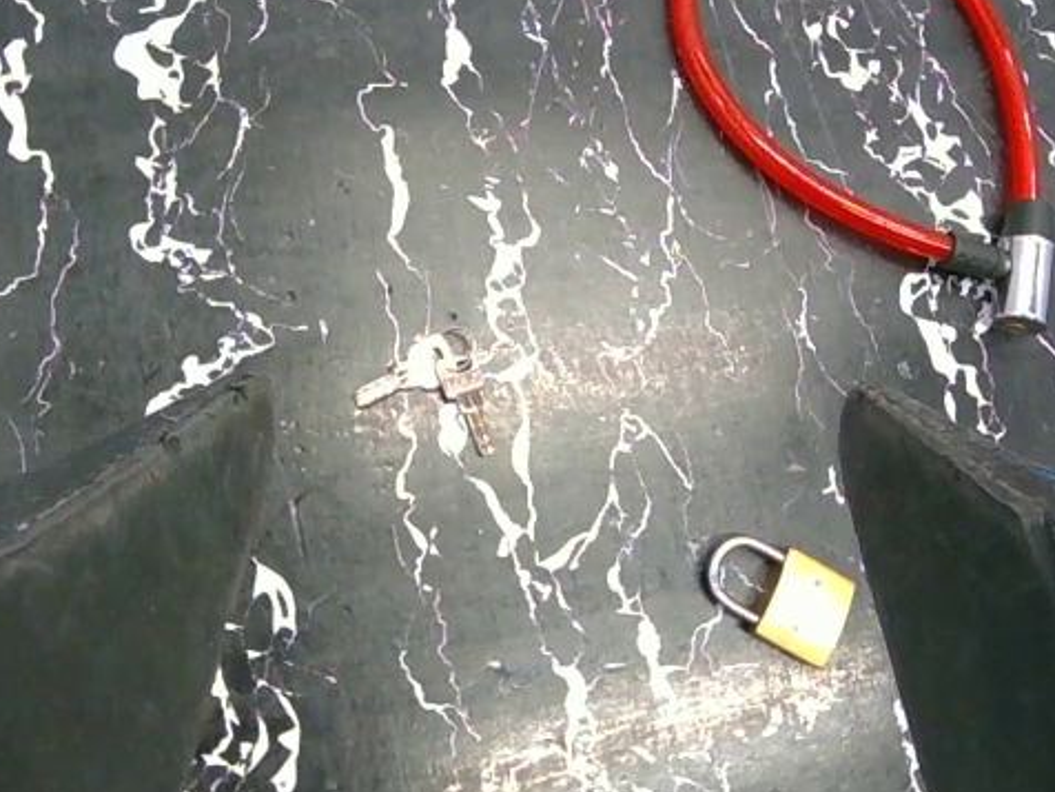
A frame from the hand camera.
[request] Is the padlock more than 2cm wide, edge to edge? Write 1 for yes and 0 for no.
[reply] 1
[request] How long is the padlock in cm? Answer in a sentence.
[reply] At full length, the padlock measures close to 5.8cm.
[request] How far back from the lens is the padlock in cm? Answer in a sentence.
[reply] The distance between the lens and the padlock is 37.3cm.
